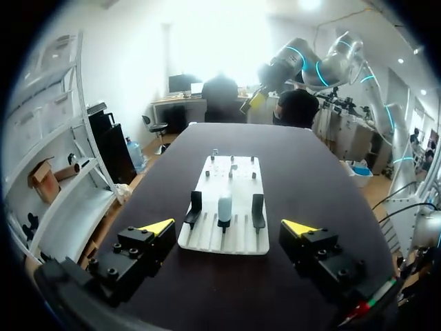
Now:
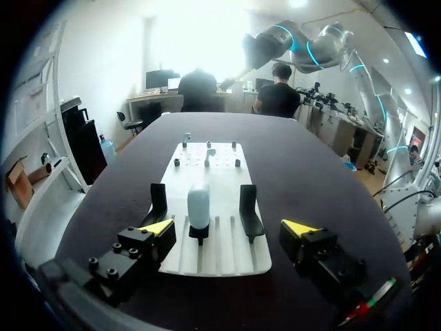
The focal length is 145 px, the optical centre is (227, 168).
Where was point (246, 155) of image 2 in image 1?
[261, 167]
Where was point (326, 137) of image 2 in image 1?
[344, 142]
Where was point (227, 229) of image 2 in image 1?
[242, 222]
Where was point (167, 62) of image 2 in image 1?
[187, 67]
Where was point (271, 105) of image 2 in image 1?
[290, 111]
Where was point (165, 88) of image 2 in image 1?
[188, 92]
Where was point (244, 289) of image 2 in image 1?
[249, 263]
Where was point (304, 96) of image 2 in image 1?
[323, 100]
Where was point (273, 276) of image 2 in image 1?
[270, 257]
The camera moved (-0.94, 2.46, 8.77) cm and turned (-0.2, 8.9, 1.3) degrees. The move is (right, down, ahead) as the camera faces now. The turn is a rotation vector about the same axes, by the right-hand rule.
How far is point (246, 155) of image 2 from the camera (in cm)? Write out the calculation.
Same point in image 1: (261, 167)
Lens distortion: small
With the camera's turn undone = (261, 167) rotated by (0.2, -8.9, -1.3) degrees = (238, 166)
Shift in y = 166 - 155 = 11 px
Pixels from centre = 166 - 168 = -2 px
Depth = (focal length * move down - pixels from centre * move ahead) / shift = (145 * 2.46 - (-2) * 8.77) / 11 = (356.7 - (-17.54)) / 11 = 374.24 / 11 = 34.0 cm
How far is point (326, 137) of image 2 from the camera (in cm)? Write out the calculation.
Same point in image 1: (344, 142)
Lens distortion: too large to triangulate
Depth by eye ~ 156.3 cm
